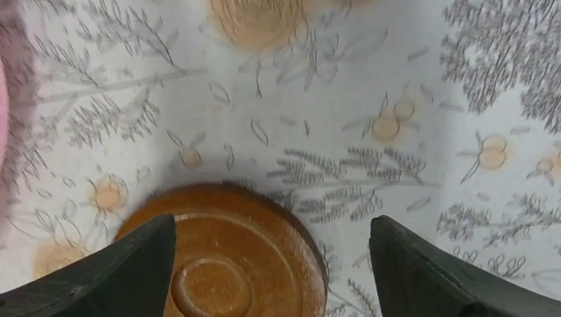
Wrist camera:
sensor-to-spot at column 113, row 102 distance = 20.6 cm.
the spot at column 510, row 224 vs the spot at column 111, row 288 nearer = The spot at column 111, row 288.
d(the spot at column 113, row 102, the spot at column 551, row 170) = 19.6 cm.
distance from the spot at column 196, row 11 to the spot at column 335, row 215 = 11.0 cm.
